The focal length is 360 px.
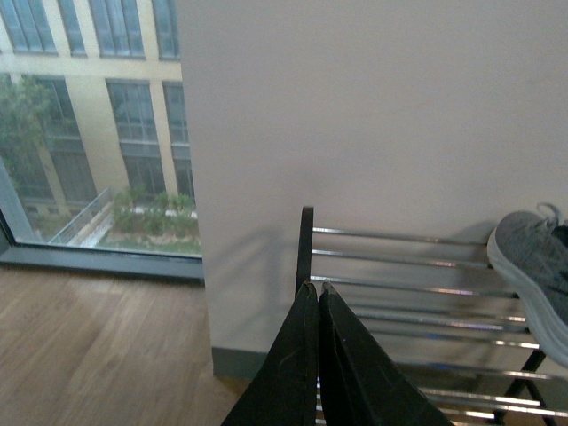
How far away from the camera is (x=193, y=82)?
48.7 centimetres

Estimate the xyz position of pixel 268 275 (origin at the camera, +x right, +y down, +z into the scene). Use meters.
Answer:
(-0.028, 0.105, 0.652)

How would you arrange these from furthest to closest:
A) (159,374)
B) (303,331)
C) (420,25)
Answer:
(159,374)
(420,25)
(303,331)

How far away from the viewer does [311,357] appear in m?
0.070

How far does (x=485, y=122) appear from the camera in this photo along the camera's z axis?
47.5 centimetres

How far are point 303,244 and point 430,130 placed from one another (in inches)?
9.32

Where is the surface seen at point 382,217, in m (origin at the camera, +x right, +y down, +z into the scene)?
(0.157, -0.001, 0.560)

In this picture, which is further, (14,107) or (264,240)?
(14,107)

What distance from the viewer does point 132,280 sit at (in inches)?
47.25

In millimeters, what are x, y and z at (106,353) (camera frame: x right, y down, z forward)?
(-475, 362, 939)

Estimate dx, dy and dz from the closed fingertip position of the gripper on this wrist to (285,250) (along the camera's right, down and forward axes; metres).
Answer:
(-0.006, 0.035, 0.514)

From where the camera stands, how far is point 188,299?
1128 millimetres

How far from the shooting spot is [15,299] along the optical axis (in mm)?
1108

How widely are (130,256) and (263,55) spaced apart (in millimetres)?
1031

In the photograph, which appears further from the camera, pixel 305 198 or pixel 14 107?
pixel 14 107

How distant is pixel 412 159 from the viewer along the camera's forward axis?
0.512m

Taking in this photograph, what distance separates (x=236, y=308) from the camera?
712mm

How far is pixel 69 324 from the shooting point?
1.026 meters

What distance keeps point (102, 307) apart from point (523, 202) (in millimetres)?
1121

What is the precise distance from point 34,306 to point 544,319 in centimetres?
127.6

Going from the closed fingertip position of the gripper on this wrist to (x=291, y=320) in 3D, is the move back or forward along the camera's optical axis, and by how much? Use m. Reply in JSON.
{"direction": "back", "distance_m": 0.022}

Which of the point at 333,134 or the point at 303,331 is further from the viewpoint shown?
the point at 333,134

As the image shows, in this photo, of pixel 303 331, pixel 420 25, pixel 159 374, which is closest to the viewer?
pixel 303 331

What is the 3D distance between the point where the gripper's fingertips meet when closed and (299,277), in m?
0.378

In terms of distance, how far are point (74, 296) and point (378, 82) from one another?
1122 mm

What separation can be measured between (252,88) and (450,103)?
26.5 cm

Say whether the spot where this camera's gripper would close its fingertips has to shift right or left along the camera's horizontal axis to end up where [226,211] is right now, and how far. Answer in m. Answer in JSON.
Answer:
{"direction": "left", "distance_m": 0.104}
